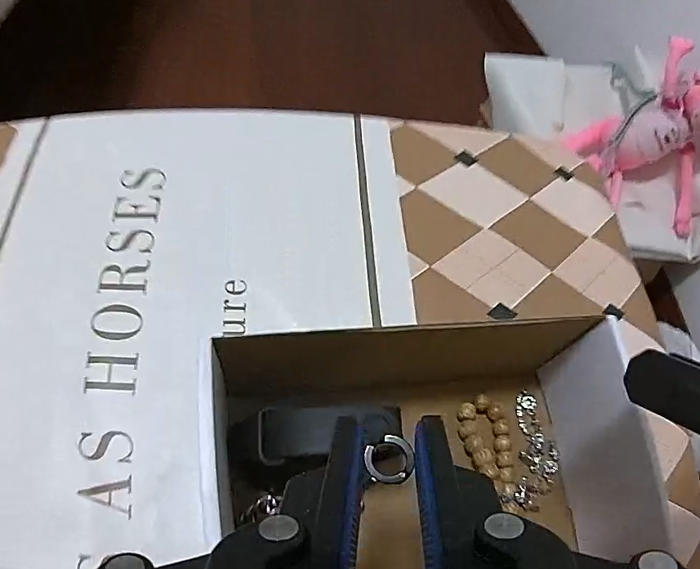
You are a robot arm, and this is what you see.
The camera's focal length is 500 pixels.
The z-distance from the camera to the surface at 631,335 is 29.2 cm.
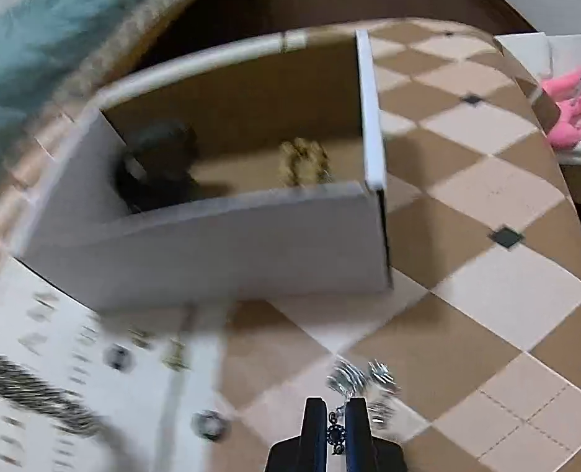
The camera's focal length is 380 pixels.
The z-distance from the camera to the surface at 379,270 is 15.5 cm.
